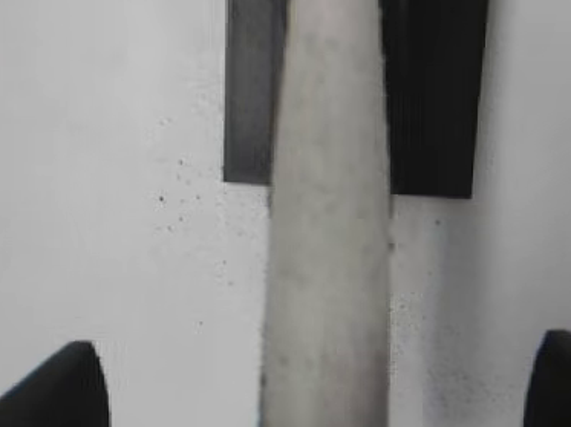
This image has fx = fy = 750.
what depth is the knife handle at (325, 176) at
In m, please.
0.095 m or so.
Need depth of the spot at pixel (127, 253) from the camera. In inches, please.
Close to 9.9 in.
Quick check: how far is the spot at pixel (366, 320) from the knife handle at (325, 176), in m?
0.020 m or so.
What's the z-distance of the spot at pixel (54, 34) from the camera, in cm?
I'd estimate 24.2 cm.
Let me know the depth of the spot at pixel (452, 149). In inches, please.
Depth: 9.1 in.
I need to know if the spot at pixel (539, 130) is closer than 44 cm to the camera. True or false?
true
